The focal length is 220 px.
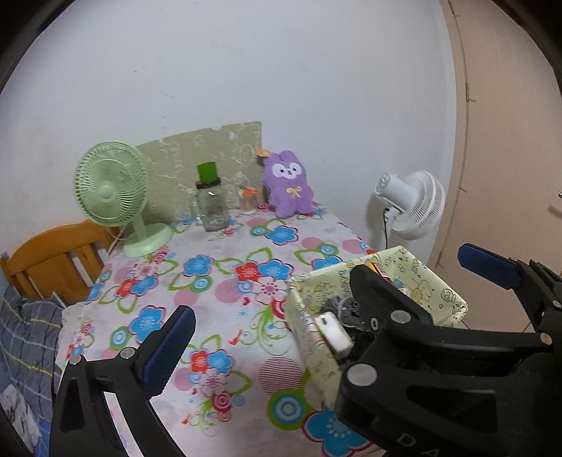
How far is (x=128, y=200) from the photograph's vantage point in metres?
0.402

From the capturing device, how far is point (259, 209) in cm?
70.0

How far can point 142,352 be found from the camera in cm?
6.7

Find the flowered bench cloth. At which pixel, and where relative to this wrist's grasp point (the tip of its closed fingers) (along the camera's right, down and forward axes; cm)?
(218, 267), offset (-14.0, 1.1, 32.2)

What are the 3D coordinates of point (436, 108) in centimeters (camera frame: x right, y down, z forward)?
(76.7, -69.0, 71.0)

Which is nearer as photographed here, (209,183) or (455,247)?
(209,183)

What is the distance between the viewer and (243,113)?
0.573 meters

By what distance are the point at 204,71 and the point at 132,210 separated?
1.502 feet

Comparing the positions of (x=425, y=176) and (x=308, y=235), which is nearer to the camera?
(x=308, y=235)

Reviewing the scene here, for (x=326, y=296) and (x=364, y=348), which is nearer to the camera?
(x=364, y=348)

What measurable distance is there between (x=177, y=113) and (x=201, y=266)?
0.470 metres

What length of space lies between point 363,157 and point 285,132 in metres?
0.335

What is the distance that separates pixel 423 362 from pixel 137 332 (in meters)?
0.414

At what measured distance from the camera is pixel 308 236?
1.769 feet

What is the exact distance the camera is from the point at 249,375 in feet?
0.823

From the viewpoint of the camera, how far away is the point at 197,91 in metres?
0.490

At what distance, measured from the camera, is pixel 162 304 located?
0.362 meters

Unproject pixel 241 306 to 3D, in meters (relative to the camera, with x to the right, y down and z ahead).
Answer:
(-0.072, 0.104, 0.358)
